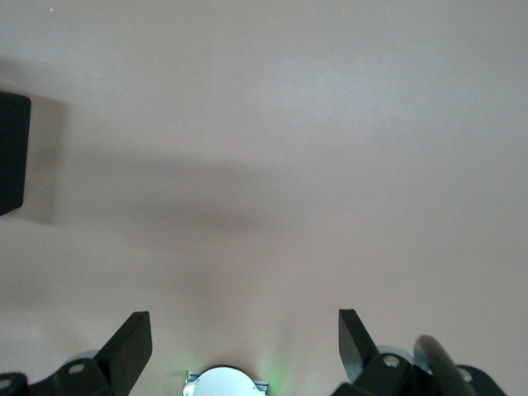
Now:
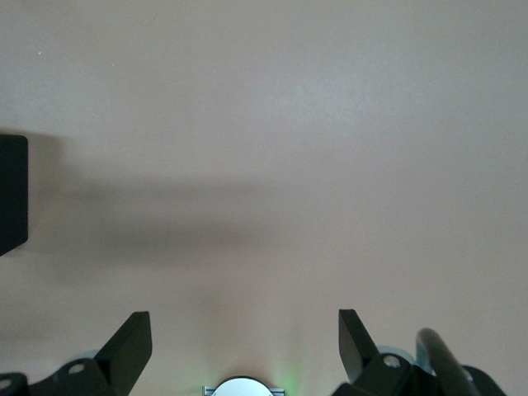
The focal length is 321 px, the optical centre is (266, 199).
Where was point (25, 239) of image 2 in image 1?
[20, 205]
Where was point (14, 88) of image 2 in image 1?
[21, 44]
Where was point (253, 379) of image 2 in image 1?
[238, 370]
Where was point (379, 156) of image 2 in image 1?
[393, 159]
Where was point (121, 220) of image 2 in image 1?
[121, 196]
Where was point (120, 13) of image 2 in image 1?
out of view
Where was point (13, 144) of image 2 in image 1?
[15, 104]
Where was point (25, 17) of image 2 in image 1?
out of view
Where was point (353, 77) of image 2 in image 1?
[378, 75]
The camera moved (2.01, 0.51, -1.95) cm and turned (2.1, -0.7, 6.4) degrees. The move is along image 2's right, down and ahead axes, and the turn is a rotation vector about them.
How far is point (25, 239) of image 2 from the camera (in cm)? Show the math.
Same point in image 1: (20, 205)
Lens distortion: small
Without the rotation = (20, 205) rotated by (-2.1, 0.7, -6.4) degrees = (28, 244)
Disparity in y = 244 − 239 = 5 px, too small to triangulate
Depth by eye ≈ 66.1 cm
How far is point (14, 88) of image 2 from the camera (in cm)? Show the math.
Same point in image 1: (21, 44)
Lens distortion: small
Without the rotation = (21, 44) rotated by (-2.1, 0.7, -6.4) degrees = (16, 87)
Disparity in x = 16 − 14 = 2 px, too small to triangulate
Depth by eye ≈ 61.8 cm
